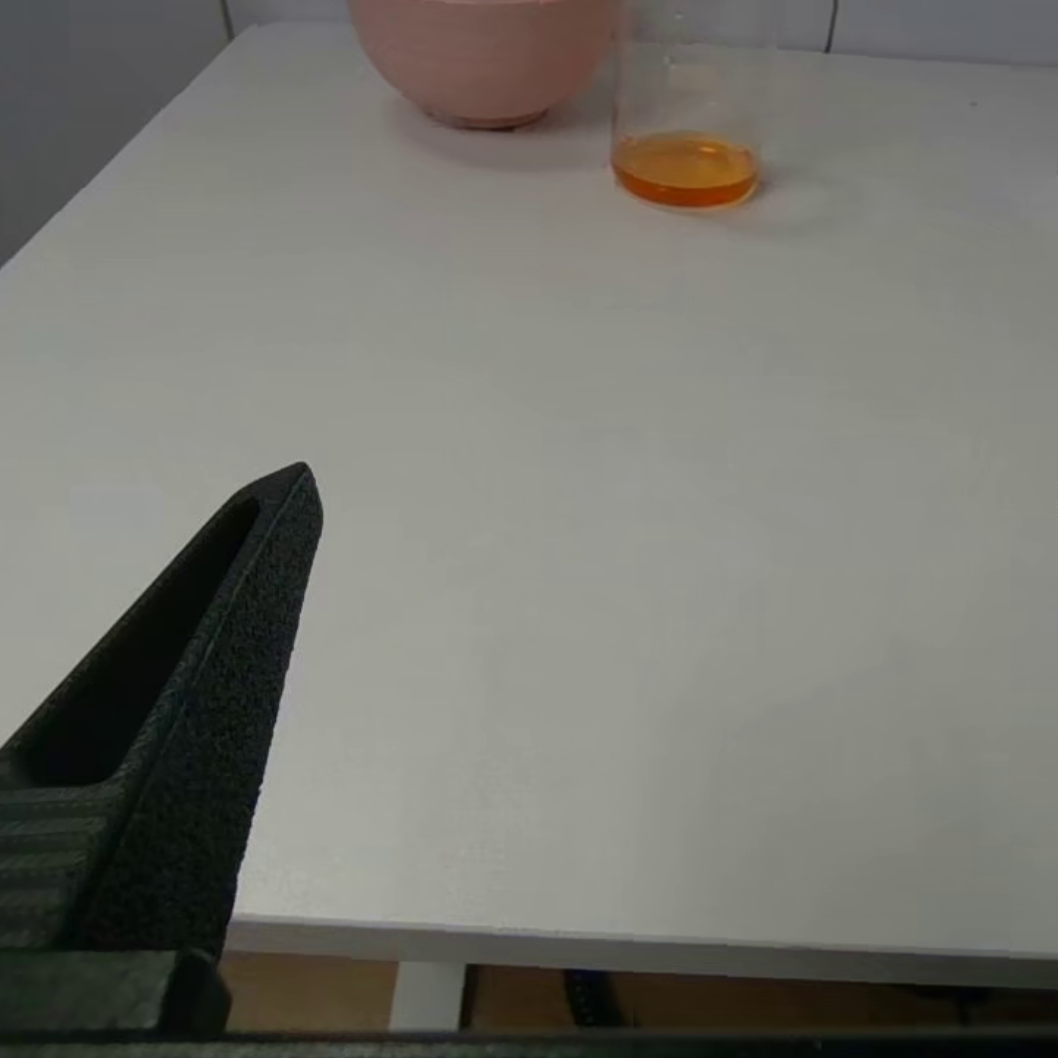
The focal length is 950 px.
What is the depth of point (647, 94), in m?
0.445
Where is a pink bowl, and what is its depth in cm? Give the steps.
Pixel: (487, 60)
Edge pixels: (373, 64), (597, 64)
Apparent size = 597 - 373 = 224 px
True size ≈ 11.3 cm
Distance from the camera = focal length · true size / apparent size = 950 · 11.3 / 224 = 47.9 cm
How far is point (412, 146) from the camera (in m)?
0.489
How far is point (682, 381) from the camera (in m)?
0.359
